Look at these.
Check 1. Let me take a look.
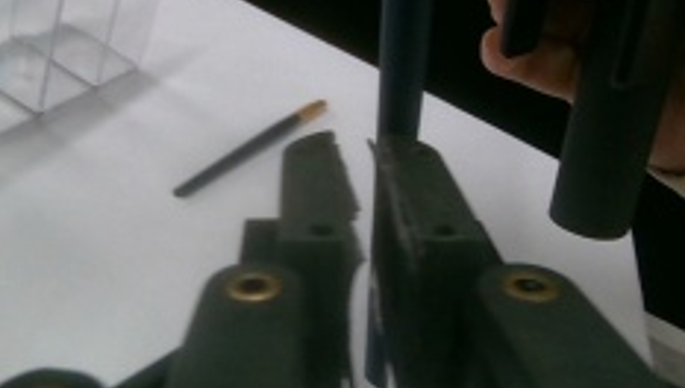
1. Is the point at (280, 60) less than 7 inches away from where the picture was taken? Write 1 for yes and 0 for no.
0
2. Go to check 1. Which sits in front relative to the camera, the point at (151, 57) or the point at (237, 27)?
The point at (151, 57)
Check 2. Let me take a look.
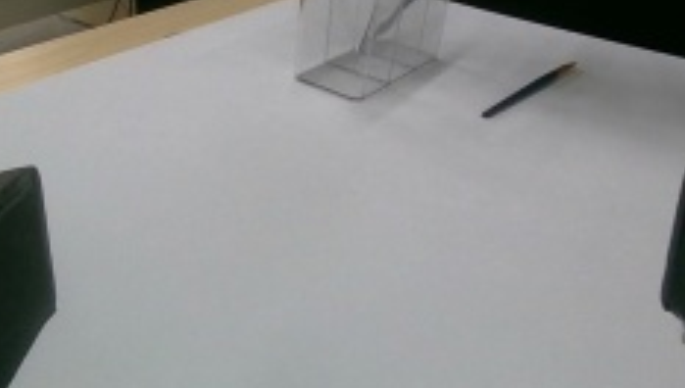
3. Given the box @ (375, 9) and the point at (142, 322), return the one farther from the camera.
The box @ (375, 9)
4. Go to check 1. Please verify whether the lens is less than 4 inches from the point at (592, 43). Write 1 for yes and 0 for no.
0
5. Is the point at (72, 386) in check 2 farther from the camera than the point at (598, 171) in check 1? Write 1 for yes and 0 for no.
1
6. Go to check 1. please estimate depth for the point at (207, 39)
16.2 inches
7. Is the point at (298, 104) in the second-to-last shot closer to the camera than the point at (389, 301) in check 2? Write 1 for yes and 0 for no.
0
